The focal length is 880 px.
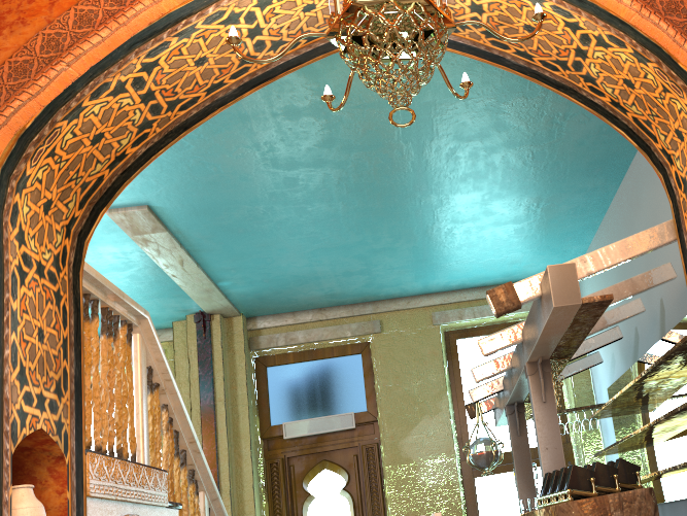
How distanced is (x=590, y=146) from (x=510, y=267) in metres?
3.61

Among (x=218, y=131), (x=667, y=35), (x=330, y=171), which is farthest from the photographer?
(x=330, y=171)

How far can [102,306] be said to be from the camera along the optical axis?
629cm

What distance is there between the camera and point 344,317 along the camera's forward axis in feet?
40.2

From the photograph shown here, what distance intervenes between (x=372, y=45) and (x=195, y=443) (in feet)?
16.5

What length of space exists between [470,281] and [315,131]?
5.08m

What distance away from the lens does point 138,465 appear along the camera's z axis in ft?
20.2

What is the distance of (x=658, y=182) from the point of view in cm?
753

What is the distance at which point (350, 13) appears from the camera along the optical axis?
3510 mm

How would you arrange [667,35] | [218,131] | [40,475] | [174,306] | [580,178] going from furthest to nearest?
[174,306]
[580,178]
[218,131]
[40,475]
[667,35]

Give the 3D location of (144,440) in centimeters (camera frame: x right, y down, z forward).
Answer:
(-131, 128, 665)

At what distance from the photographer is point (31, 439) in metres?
4.91

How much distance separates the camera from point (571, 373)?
32.7 ft

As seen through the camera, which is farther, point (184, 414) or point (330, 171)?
point (330, 171)

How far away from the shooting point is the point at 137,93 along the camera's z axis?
5.25 meters

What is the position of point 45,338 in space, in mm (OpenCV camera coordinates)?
(-1457, 417, 5018)

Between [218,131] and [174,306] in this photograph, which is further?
[174,306]

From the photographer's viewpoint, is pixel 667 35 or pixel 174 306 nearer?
pixel 667 35

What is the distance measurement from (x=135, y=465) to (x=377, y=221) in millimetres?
4041

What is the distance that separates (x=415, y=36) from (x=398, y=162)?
4322mm

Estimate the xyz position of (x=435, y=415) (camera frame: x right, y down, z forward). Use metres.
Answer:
(1.24, 2.10, 11.74)

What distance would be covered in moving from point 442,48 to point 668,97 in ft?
6.32

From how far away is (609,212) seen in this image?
958 cm
